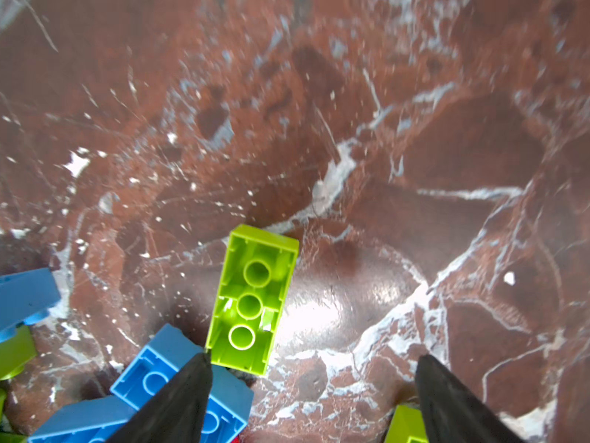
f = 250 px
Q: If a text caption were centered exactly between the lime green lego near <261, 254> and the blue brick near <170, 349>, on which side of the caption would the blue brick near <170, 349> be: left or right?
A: Left
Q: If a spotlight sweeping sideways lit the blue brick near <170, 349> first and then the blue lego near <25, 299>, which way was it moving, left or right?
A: Left
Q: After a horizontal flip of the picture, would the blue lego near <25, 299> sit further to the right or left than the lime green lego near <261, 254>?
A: Right
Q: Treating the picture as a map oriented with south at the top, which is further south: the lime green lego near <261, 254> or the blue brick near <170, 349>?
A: The lime green lego
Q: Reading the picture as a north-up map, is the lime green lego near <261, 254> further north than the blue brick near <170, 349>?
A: Yes
